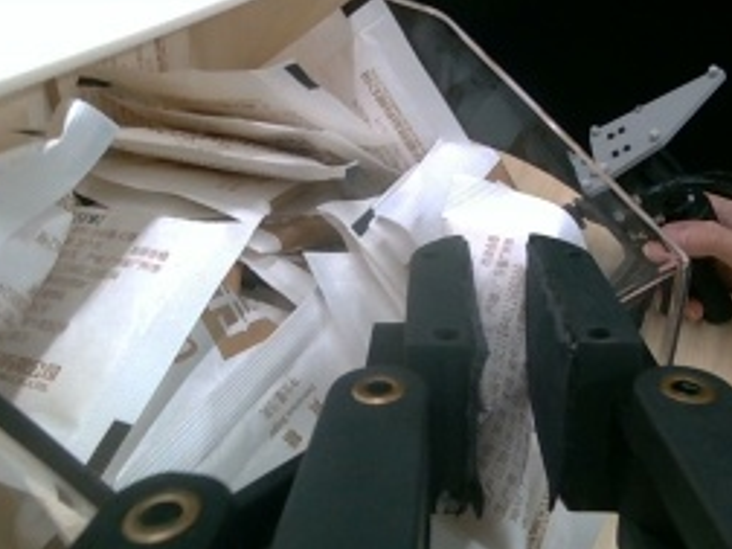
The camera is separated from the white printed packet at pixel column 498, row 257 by 11.0 cm.
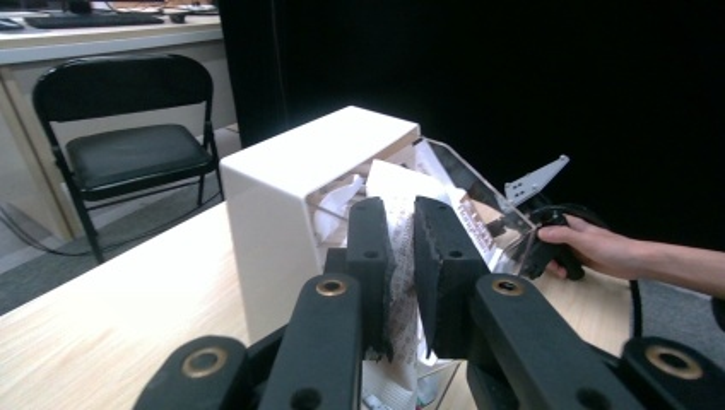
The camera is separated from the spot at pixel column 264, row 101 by 153.7 cm.
